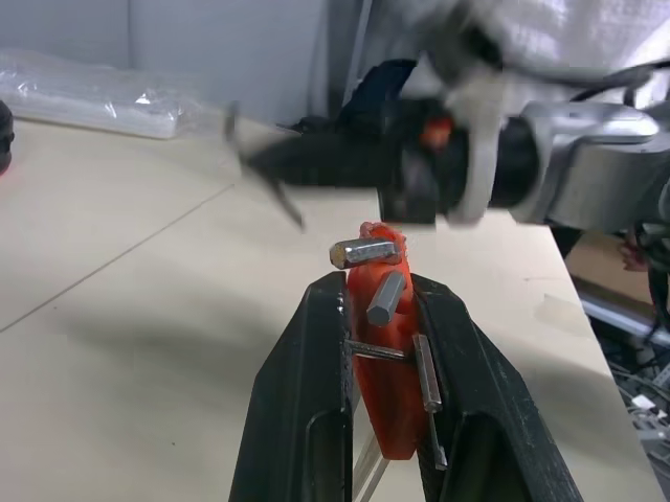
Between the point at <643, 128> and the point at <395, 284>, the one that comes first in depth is the point at <395, 284>.
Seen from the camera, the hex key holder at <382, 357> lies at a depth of 7.4 cm.
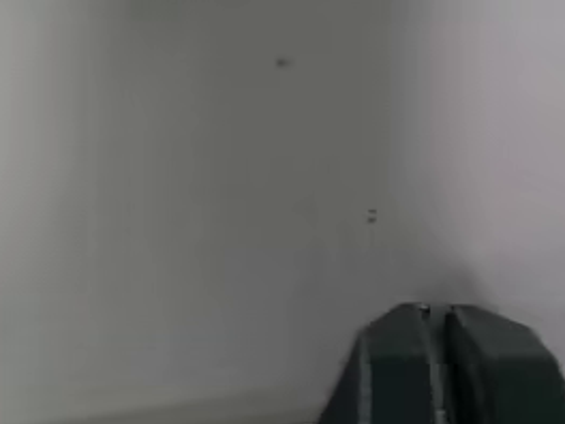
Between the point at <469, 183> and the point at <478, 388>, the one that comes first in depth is the point at <478, 388>.
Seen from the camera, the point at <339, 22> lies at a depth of 10.6 cm.
